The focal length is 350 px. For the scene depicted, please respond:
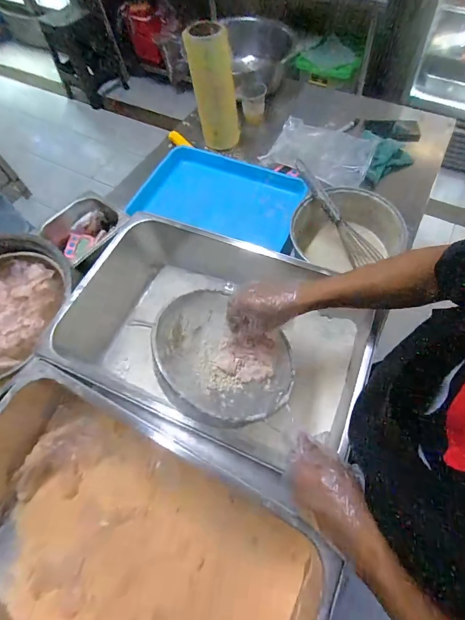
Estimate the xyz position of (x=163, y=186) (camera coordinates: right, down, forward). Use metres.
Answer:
(-0.177, -0.340, 0.912)

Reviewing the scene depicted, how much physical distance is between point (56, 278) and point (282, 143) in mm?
647

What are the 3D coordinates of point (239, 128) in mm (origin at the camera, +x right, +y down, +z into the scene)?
(27, -609, 1075)

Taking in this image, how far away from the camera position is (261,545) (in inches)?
24.66

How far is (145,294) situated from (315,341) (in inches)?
15.23

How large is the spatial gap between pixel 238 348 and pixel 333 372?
0.199 meters

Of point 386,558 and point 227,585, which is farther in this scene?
point 227,585

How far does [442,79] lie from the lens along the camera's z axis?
154.9 cm

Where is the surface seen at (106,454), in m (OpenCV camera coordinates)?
(-0.208, 0.232, 0.671)

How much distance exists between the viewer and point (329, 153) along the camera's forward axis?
87.7cm

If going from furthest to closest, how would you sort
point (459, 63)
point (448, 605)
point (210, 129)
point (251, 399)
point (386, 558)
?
point (459, 63) → point (210, 129) → point (251, 399) → point (386, 558) → point (448, 605)

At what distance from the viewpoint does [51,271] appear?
78.2cm

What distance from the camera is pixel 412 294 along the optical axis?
490 millimetres

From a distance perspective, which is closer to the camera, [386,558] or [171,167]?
[386,558]

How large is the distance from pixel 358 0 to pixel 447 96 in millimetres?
659

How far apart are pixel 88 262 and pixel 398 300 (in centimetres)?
65.8

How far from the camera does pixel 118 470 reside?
66.2 cm

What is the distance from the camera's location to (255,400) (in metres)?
0.582

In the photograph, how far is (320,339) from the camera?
2.297 ft

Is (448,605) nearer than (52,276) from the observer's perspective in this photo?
Yes

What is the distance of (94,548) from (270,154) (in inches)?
34.91

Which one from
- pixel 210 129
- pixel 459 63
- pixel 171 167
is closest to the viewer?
pixel 171 167

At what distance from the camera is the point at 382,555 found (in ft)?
1.247
